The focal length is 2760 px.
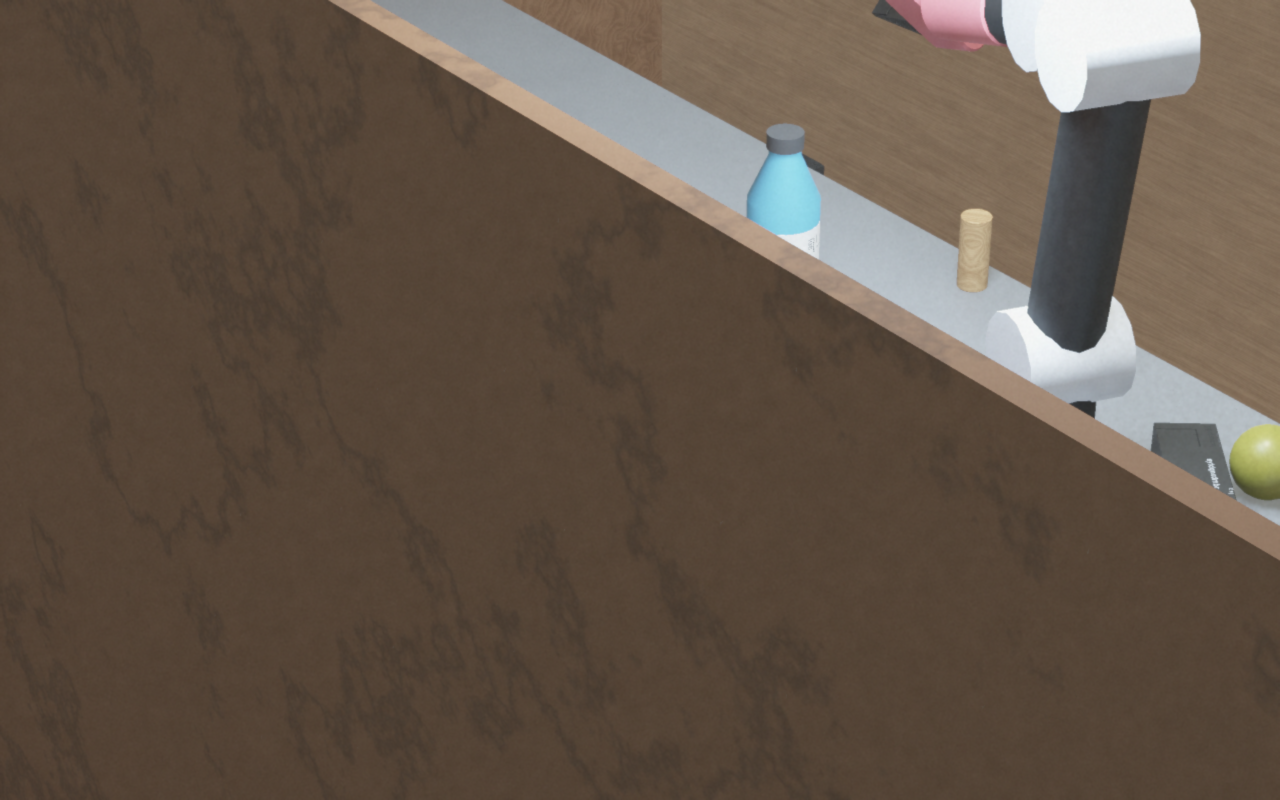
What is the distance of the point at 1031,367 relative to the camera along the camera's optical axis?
6.450 ft

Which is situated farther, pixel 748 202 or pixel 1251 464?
pixel 748 202

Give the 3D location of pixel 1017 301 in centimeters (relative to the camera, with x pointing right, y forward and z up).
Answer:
(31.8, 233.1, 8.3)

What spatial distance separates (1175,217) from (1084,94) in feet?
8.779

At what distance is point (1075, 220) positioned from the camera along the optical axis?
6.252 ft

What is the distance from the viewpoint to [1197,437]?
2.069 meters

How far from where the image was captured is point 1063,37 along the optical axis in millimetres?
1827

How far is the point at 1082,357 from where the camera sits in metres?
1.977

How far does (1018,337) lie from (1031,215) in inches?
98.29

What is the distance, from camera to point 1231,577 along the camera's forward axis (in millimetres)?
1189

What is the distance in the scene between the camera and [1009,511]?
51.13 inches

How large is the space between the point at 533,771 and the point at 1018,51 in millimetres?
667

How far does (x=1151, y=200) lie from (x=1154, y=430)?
96.87 inches

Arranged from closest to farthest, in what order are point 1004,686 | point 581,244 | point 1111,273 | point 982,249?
point 1004,686
point 581,244
point 1111,273
point 982,249

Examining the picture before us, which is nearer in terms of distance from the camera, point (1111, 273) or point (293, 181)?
point (293, 181)

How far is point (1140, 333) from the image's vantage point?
4107mm

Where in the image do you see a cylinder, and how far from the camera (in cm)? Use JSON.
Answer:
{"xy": [974, 250], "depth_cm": 232.3}

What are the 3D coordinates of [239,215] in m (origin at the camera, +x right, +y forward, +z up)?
(-0.272, 1.877, 0.125)
